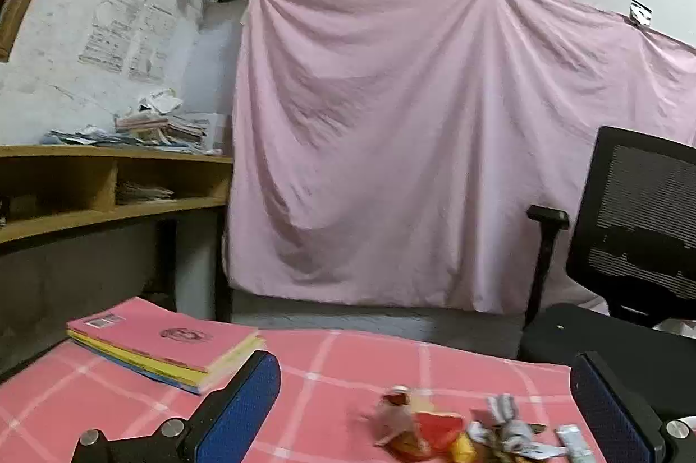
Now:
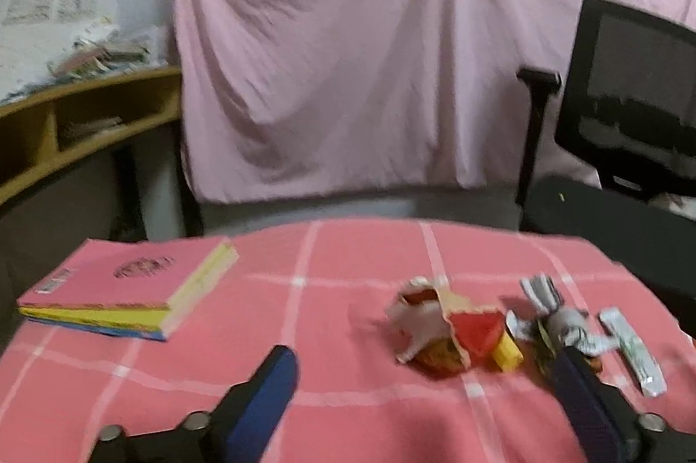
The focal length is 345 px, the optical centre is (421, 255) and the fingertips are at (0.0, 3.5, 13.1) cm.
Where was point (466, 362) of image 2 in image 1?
[425, 451]
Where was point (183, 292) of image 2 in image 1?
[219, 364]
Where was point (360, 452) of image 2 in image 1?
out of view
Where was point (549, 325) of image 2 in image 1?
[502, 433]
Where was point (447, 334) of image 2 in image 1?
[412, 428]
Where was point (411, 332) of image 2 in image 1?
[391, 426]
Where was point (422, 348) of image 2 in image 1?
[395, 437]
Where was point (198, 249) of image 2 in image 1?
[233, 334]
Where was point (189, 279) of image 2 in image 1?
[225, 355]
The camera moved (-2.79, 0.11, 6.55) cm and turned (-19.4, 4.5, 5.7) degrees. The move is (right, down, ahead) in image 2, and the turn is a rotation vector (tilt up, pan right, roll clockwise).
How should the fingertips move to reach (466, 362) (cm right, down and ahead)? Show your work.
In image 1: (425, 451)
Lens distortion: large, but it has little effect on this depth
With the camera's turn undone = (425, 451) rotated by (19.4, -4.5, -5.7) degrees = (411, 317)
Shift in x = 411 − 466 = -55 px
Pixels from centre = 411 − 421 = -10 px
Depth = (focal length × move right − pixels from centre × move ahead) ÷ shift = (345 × (-2.79) − (-10) × 6.55) ÷ (-55) = (-962.55 − (-65.5)) ÷ (-55) = -897.05 ÷ (-55) = 16.3 cm
Right of the camera ≈ 2.2 cm
Down from the camera ≈ 5.3 cm
Offset = (right, down, depth) − fingertips = (2.2, 5.3, 16.3) − (0.0, 3.5, 13.1) = (2.2, 1.8, 3.2) cm
Between the fingers? no
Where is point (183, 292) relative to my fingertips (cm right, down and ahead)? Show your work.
In image 1: (219, 364)
Lens distortion: too large to triangulate
Depth ≈ 19.8 cm
Right of the camera ≈ -16.6 cm
Down from the camera ≈ 2.6 cm
Offset = (right, down, depth) − fingertips = (-16.6, 2.6, 19.8) − (0.0, 3.5, 13.1) = (-16.6, -0.9, 6.7) cm
Between the fingers? no
